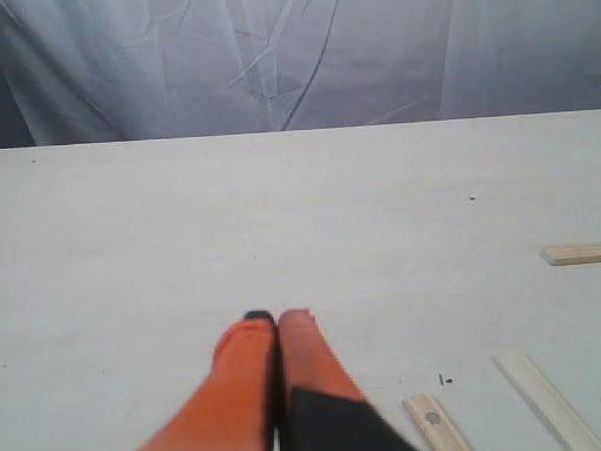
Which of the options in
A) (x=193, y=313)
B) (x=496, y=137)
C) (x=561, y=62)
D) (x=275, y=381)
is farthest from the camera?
(x=561, y=62)

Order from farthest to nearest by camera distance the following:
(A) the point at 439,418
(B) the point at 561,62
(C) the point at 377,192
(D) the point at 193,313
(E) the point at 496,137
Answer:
(B) the point at 561,62
(E) the point at 496,137
(C) the point at 377,192
(D) the point at 193,313
(A) the point at 439,418

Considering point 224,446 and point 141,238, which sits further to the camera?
point 141,238

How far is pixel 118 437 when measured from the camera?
326 mm

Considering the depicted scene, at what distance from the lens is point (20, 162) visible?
62.5 cm

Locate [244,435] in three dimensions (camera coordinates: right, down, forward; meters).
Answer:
(-0.007, 0.026, 0.074)

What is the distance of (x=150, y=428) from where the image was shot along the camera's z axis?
13.04 inches

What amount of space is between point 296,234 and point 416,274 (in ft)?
0.36

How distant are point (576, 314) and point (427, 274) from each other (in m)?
0.10

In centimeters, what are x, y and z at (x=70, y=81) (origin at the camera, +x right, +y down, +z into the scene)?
(-34.0, -21.3, 83.3)

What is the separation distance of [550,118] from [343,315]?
467 mm

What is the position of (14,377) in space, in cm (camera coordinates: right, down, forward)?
(-17.9, 9.5, 36.1)

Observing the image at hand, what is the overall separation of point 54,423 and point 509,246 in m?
0.36

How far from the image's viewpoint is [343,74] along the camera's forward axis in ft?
2.67

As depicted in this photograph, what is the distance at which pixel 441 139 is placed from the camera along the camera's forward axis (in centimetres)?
67.9

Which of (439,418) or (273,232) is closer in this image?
(439,418)

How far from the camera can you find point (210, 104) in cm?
82.7

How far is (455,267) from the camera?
46.4 cm

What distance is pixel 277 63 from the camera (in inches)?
31.42

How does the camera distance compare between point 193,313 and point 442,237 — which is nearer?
point 193,313

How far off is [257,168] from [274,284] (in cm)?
20.4

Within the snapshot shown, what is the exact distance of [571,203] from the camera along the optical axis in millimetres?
552

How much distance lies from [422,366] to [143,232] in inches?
10.39
